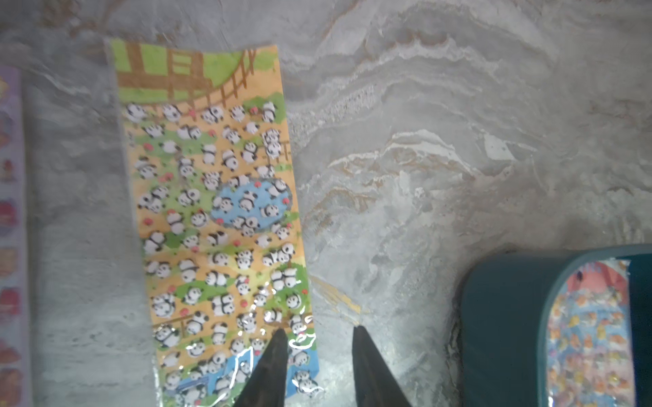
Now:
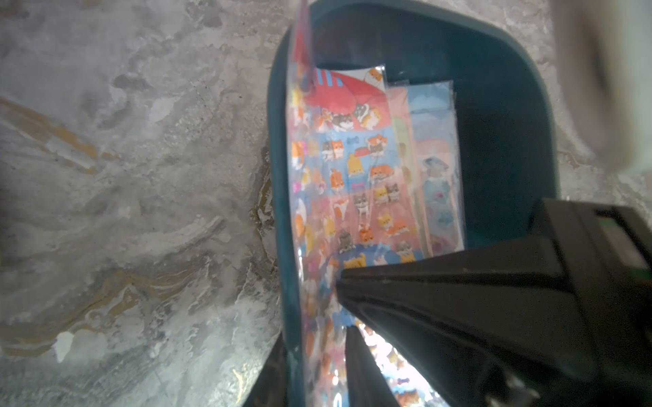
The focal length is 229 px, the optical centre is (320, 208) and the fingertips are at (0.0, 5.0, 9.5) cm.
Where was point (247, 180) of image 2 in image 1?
[442, 323]
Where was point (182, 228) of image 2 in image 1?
[402, 361]
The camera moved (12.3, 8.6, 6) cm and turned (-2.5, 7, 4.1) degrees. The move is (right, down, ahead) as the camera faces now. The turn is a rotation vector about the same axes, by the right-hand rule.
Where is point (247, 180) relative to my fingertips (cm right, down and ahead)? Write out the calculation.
Match in image 1: (442, 323)
Lens distortion: small
Corrected for the turn = (442, 323) rotated by (2.5, -7, -4.1) degrees = (413, 297)
Shift in x = 413 - 247 = 166 px
Pixels from centre = 413 - 320 = 93 px
Depth = (focal length * move right - pixels from centre * move ahead) / shift = (229 * 12.3 - 93 * 6) / 166 = (2816.7 - 558) / 166 = 2258.7 / 166 = 13.6 cm
Right of the camera = (x - centre x) * depth / focal length = (247 - 320) * 13.6 / 229 = -4.3 cm
Down from the camera = (y - centre y) * depth / focal length = (180 - 208) * 13.6 / 229 = -1.7 cm
Offset = (right, down, depth) - fingertips = (-4.3, -1.7, 13.6) - (0.0, 5.0, 9.5) = (-4.3, -6.7, 4.1) cm
Would the fingertips close on that exact spot? no
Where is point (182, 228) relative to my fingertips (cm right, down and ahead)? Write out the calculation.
Match in image 1: (402, 361)
Lens distortion: small
Corrected for the turn = (402, 361) rotated by (2.5, -7, -4.1) degrees = (379, 337)
Shift in x = 379 - 182 = 197 px
Pixels from centre = 379 - 320 = 59 px
Depth = (focal length * move right - pixels from centre * move ahead) / shift = (229 * 12.3 - 59 * 6) / 197 = (2816.7 - 354) / 197 = 2462.7 / 197 = 12.5 cm
Right of the camera = (x - centre x) * depth / focal length = (182 - 320) * 12.5 / 229 = -7.5 cm
Down from the camera = (y - centre y) * depth / focal length = (228 - 208) * 12.5 / 229 = 1.1 cm
Offset = (right, down, depth) - fingertips = (-7.5, 1.1, 12.5) - (0.0, 5.0, 9.5) = (-7.5, -3.9, 3.0) cm
Would the fingertips close on that exact spot? no
